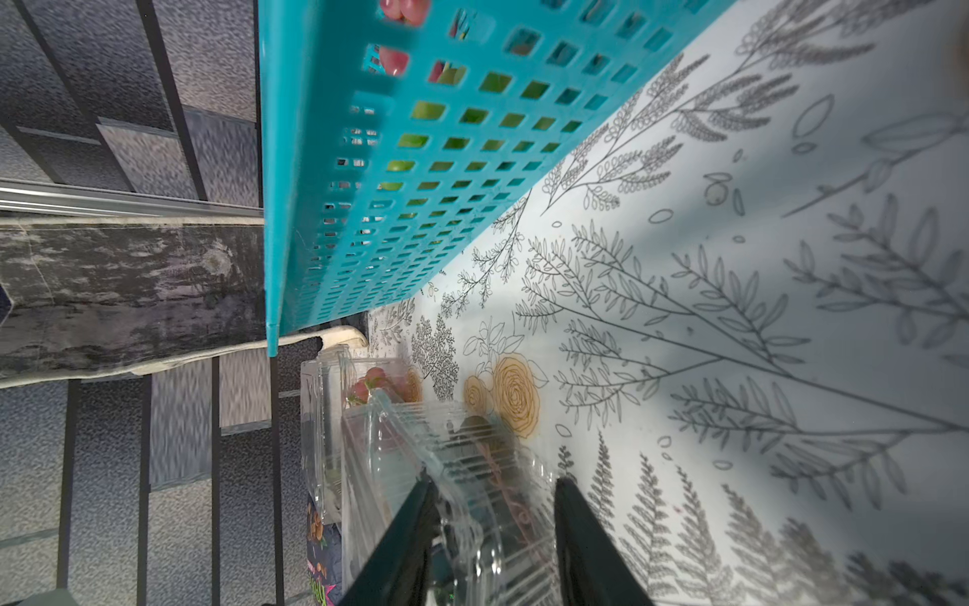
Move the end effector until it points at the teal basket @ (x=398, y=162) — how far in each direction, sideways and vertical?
28mm left and 78mm up
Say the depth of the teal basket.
101mm
